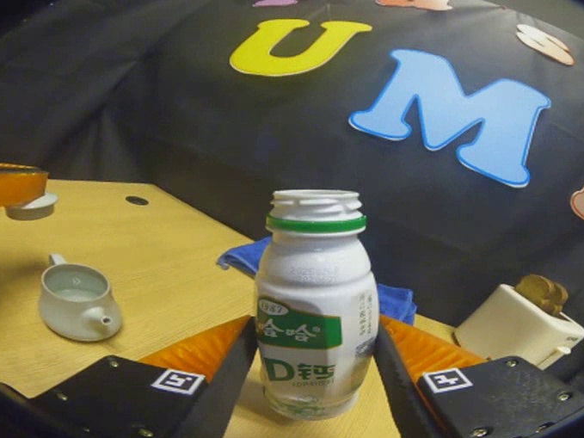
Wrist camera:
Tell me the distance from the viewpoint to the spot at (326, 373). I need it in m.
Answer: 0.112 meters
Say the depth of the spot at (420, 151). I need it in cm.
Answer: 46.4 centimeters
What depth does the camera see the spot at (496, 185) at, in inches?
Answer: 16.2 inches
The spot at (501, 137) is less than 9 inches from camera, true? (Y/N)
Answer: N
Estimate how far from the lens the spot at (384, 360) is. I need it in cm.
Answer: 10.9 centimeters
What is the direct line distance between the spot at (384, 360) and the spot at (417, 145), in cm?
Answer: 46.2 centimeters
